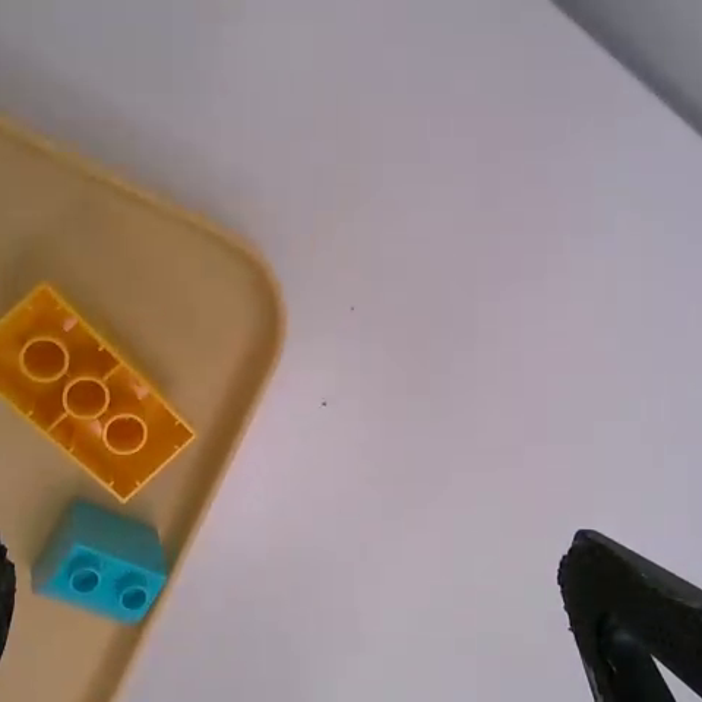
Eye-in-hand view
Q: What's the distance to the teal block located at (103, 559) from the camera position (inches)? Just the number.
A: 6.9
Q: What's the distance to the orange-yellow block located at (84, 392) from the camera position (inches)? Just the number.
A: 6.7
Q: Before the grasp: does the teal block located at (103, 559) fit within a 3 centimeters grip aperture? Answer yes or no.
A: no
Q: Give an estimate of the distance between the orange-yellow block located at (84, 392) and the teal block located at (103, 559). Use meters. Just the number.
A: 0.052
